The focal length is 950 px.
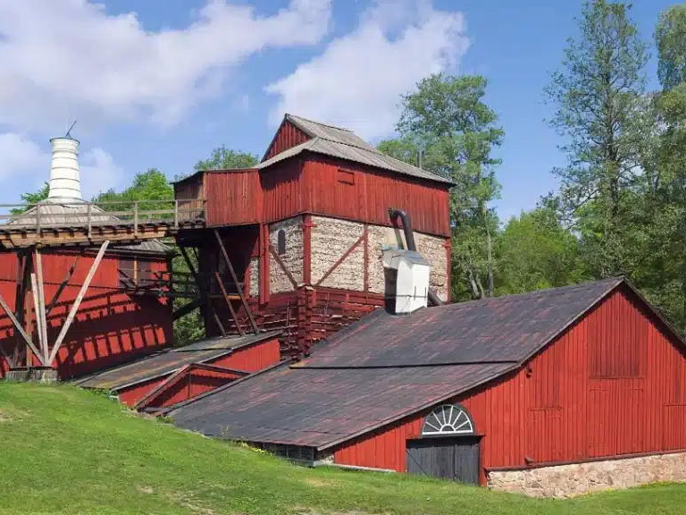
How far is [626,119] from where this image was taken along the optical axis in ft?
150

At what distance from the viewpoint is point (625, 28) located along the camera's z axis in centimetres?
4609

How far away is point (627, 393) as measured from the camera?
29.9 metres

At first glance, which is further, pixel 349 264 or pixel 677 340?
pixel 349 264

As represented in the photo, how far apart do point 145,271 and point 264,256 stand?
7840 mm

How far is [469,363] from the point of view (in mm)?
28820

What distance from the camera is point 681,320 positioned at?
44.6 metres

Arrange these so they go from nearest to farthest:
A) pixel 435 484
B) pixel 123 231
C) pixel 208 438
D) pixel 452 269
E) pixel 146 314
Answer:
pixel 435 484 → pixel 208 438 → pixel 123 231 → pixel 146 314 → pixel 452 269

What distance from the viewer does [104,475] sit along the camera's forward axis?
1996 cm

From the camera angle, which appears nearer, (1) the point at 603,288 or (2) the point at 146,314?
(1) the point at 603,288

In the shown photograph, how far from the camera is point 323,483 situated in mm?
20905

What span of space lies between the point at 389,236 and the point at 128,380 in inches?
509

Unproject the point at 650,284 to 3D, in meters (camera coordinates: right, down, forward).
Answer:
(16.16, 1.43, 49.69)

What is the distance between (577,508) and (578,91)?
30.2 m

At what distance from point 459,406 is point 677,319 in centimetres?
2215

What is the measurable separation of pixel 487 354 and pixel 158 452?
10.7 metres

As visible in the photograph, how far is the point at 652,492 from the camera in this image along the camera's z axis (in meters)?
27.2

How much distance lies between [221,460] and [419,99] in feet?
138

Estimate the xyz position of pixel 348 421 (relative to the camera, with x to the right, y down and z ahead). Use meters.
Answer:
(0.16, 4.45, 25.69)

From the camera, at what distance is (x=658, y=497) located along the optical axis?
84.7ft

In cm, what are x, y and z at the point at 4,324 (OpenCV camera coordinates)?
(-1501, 295, 4185)

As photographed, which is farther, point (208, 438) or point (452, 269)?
point (452, 269)

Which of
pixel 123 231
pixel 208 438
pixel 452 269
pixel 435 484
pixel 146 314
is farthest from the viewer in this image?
pixel 452 269
